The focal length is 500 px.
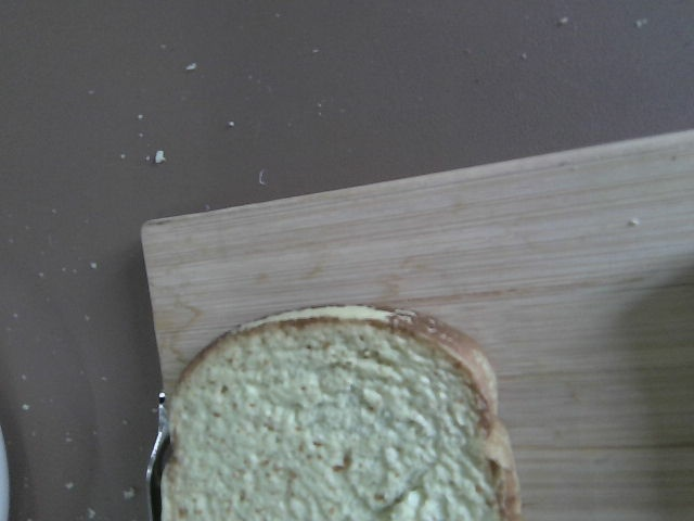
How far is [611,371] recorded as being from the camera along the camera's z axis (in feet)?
0.48

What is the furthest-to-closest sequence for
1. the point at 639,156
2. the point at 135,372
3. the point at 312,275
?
1. the point at 135,372
2. the point at 312,275
3. the point at 639,156

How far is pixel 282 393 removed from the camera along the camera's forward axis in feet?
0.50

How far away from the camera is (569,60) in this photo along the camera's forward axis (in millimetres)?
160

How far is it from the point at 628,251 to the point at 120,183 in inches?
7.32

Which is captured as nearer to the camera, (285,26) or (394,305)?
(394,305)

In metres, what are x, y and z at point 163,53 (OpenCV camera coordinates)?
(-0.073, -0.081, 0.197)

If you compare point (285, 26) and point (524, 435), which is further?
point (285, 26)

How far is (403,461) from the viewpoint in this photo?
0.14 metres

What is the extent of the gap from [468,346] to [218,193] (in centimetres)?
11.1

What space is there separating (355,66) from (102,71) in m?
0.11

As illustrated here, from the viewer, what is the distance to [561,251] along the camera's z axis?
14.7 centimetres

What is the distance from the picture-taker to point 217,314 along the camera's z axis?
0.580 ft

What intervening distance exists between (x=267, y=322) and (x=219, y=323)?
32 millimetres

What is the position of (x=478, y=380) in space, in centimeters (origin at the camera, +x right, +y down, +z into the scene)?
(3.6, 3.3, 13.7)

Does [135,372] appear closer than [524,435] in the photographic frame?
No

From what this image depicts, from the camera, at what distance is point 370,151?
17.8 cm

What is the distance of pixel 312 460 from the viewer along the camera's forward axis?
15.0 centimetres

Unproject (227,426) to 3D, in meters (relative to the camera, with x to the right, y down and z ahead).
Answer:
(-0.038, 0.052, 0.157)

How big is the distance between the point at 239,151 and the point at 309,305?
2.65 inches

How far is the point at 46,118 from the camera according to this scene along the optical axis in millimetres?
213

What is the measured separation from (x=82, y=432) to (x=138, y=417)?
0.097ft

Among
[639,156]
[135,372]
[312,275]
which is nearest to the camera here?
[639,156]
